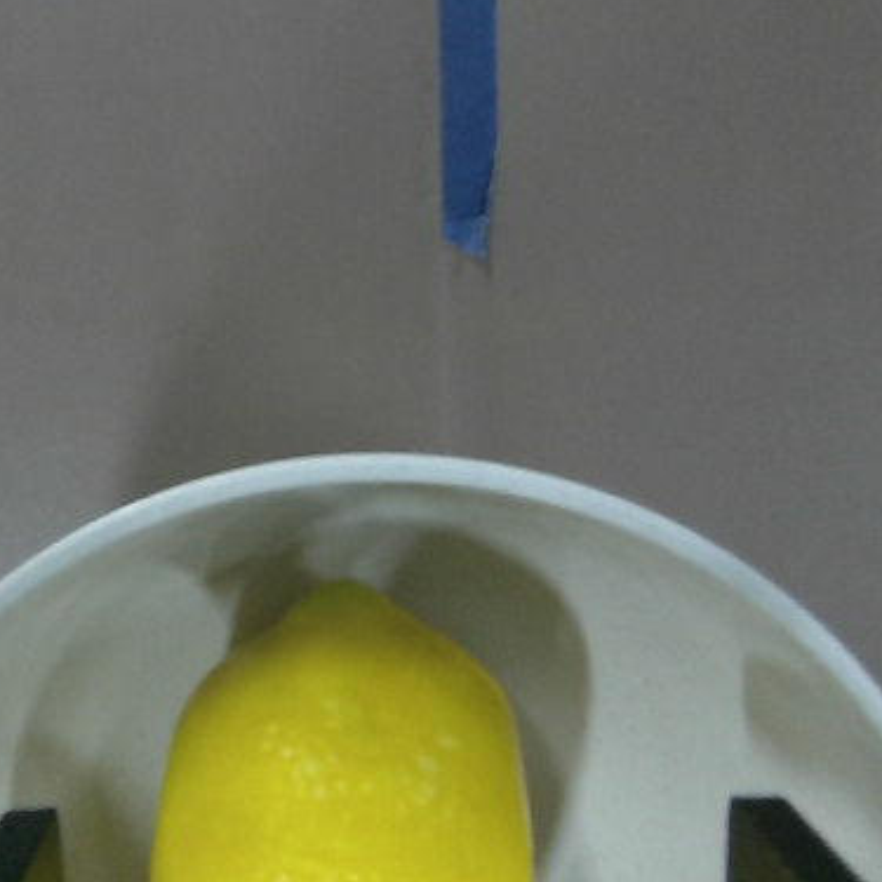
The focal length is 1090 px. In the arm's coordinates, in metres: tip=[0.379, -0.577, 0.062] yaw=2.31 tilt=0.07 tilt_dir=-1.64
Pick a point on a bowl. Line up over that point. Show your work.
Bowl: pixel (673, 685)
Where the gripper would land: (387, 829)
Gap right in the image: about 0.053 m
Gap up in the image: about 0.008 m
Image right, in the arm's axes = (cos(yaw), sin(yaw)) = (cos(2.31), sin(2.31)) = (-0.674, 0.739)
Image up, in the arm's axes = (-sin(yaw), cos(yaw)) = (-0.739, -0.674)
Move = gap right * image right + gap up * image up = 0.053 * (-0.674, 0.739) + 0.008 * (-0.739, -0.674) = (-0.042, 0.034) m
Target = tip + move = (0.379, -0.577) + (-0.042, 0.034) = (0.337, -0.543) m
Length of the move = sqrt((-0.042)^2 + 0.034^2) = 0.054 m
Lined up before moving (within 0.02 m)? 0.054 >= 0.02, so no
